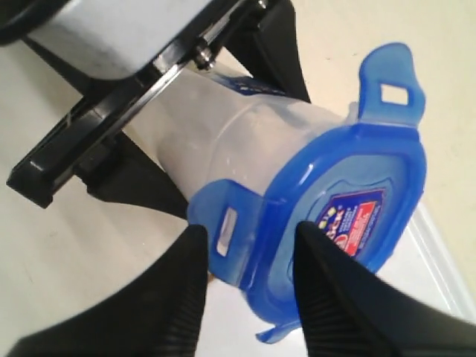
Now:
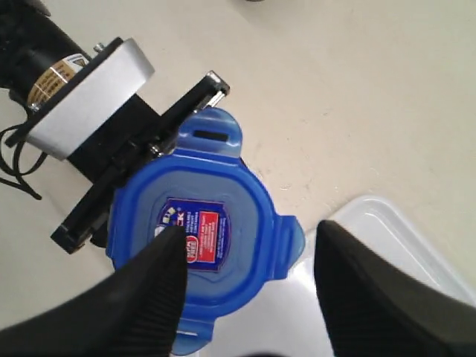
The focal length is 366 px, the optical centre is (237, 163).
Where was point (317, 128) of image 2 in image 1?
[350, 77]
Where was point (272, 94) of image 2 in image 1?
[302, 17]
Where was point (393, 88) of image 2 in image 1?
[439, 42]
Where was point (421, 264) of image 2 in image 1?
[430, 255]
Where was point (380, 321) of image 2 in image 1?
on the gripper
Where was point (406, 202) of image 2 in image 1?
[428, 185]
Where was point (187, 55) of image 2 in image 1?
out of view
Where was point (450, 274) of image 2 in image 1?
[456, 269]
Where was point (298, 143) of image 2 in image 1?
[325, 92]
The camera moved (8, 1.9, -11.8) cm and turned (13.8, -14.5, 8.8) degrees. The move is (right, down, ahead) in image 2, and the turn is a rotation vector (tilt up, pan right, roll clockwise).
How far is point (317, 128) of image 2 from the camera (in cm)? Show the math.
Match in image 1: (350, 77)
Lens distortion: small
Corrected for the turn = (350, 77) rotated by (-13.8, 14.5, -8.8) degrees = (447, 137)
Parallax in x = 447 - 317 = 130 px
Pixels from centre = 447 - 237 = 210 px
Depth = (focal length * move right - pixels from centre * move ahead) / parallax = (366 * 8 - 210 * (-11.8)) / 130 = (2928 - (-2478)) / 130 = 5406 / 130 = 41.6 cm
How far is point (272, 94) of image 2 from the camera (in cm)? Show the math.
Match in image 1: (302, 17)
Lens distortion: small
Corrected for the turn = (302, 17) rotated by (-13.8, 14.5, -8.8) degrees = (379, 90)
Parallax in x = 379 - 272 = 107 px
Pixels from centre = 379 - 237 = 142 px
Depth = (focal length * move right - pixels from centre * move ahead) / parallax = (366 * 8 - 142 * (-11.8)) / 107 = (2928 - (-1675.6)) / 107 = 4603.6 / 107 = 43.0 cm
